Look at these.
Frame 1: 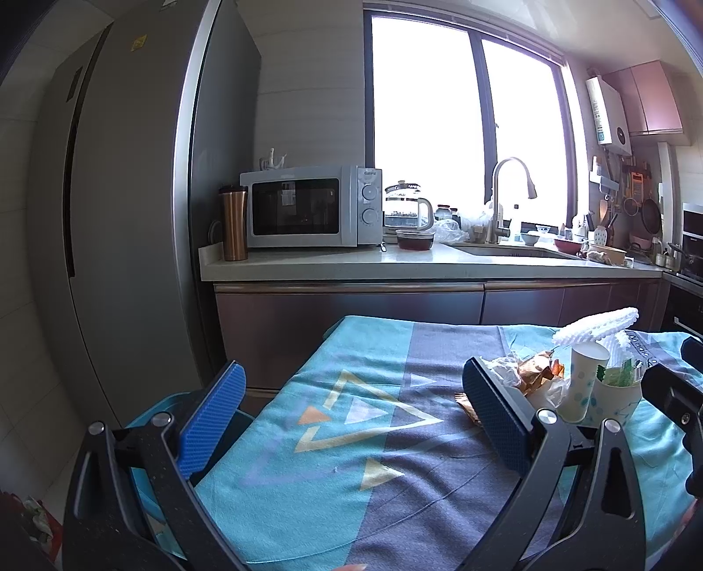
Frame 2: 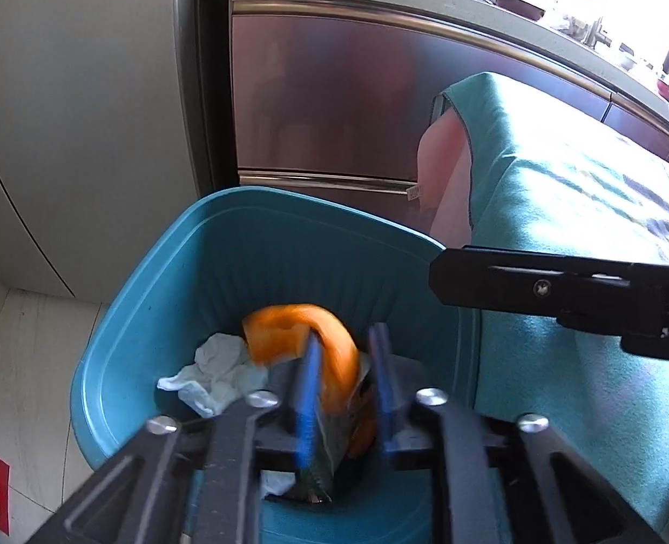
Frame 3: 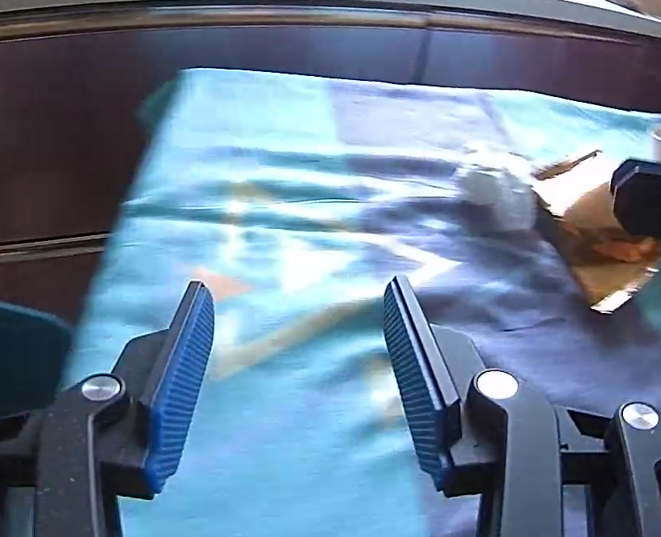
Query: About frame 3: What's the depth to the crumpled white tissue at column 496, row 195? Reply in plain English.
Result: The distance from the camera to the crumpled white tissue at column 496, row 195 is 0.294 metres.
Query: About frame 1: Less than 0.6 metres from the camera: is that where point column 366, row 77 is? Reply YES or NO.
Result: NO
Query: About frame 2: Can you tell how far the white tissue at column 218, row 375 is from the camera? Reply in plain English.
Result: The z-distance from the camera to the white tissue at column 218, row 375 is 0.254 metres.
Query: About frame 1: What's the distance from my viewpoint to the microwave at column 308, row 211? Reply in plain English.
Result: The camera is separated from the microwave at column 308, row 211 by 0.788 metres.
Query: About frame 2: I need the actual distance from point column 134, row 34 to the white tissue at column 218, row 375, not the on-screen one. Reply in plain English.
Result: The distance of point column 134, row 34 from the white tissue at column 218, row 375 is about 0.418 metres.
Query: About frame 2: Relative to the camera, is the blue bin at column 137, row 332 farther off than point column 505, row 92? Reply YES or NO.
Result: NO
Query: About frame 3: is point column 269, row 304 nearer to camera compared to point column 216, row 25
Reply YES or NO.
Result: YES
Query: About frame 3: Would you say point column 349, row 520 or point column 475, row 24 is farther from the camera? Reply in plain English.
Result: Of point column 349, row 520 and point column 475, row 24, the more remote from the camera is point column 475, row 24.
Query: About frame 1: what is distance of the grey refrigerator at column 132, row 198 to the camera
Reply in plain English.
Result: The distance from the camera to the grey refrigerator at column 132, row 198 is 0.472 metres.
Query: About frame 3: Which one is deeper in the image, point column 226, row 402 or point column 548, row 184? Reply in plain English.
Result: Of the two, point column 548, row 184 and point column 226, row 402, the farther is point column 548, row 184.
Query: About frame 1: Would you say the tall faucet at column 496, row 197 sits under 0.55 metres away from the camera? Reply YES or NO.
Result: NO
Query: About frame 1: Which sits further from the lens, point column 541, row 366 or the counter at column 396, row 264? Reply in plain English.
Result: Of the pair the counter at column 396, row 264 and point column 541, row 366, the one farther out is the counter at column 396, row 264.
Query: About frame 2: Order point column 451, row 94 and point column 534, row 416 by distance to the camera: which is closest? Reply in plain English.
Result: In the depth comparison of point column 451, row 94 and point column 534, row 416, the closer one is point column 534, row 416.
